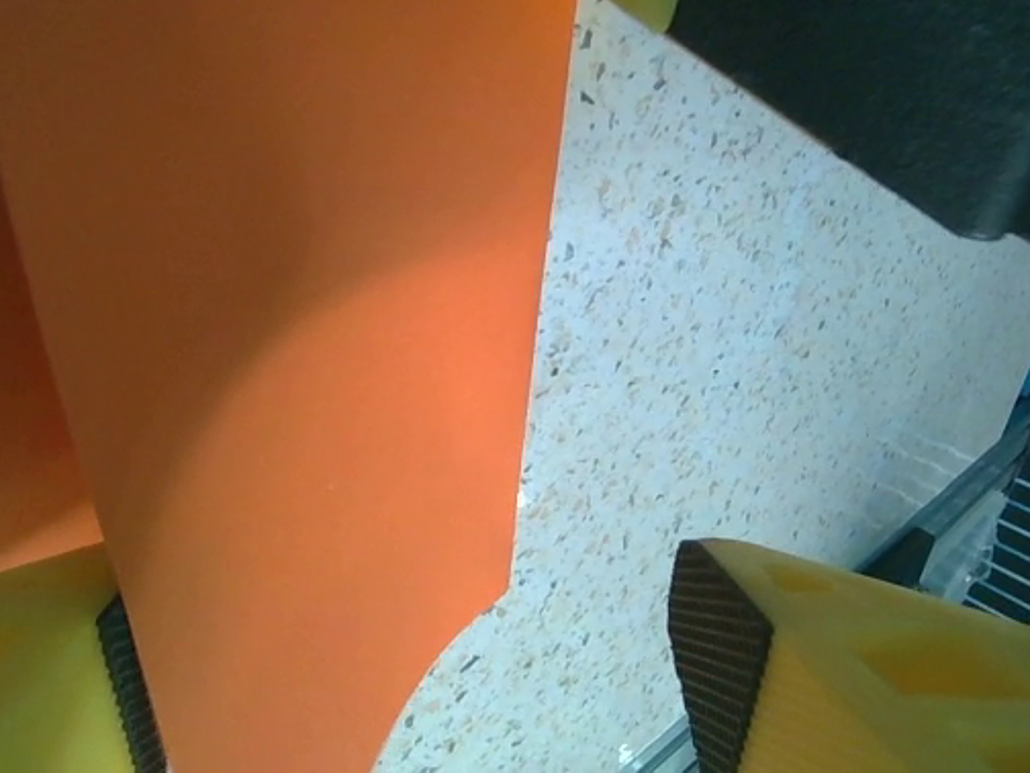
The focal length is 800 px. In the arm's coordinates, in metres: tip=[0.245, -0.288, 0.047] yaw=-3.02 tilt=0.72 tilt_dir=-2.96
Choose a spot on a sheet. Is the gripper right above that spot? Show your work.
Sheet: pixel (260, 262)
Going straight down, the gripper lands at: (277, 438)
Offset right in the image ≈ 0.000 m
Offset up in the image ≈ 0.027 m
Image right, in the arm's axes = (cos(yaw), sin(yaw)) = (cos(-3.02), sin(-3.02)) = (-0.993, -0.121)
Image up, in the arm's axes = (-sin(yaw), cos(yaw)) = (0.121, -0.993)
Move = offset right × image right + offset up × image up = 0.000 × (-0.993, -0.121) + 0.027 × (0.121, -0.993) = (0.003, -0.027) m
New position = tip + move = (0.245, -0.288) + (0.003, -0.027) = (0.248, -0.315) m
Distance to move = √(0.003² + (-0.027)²) = 0.027 m
Lined up (within 0.02 m)? 0.027 ≥ 0.02, so no
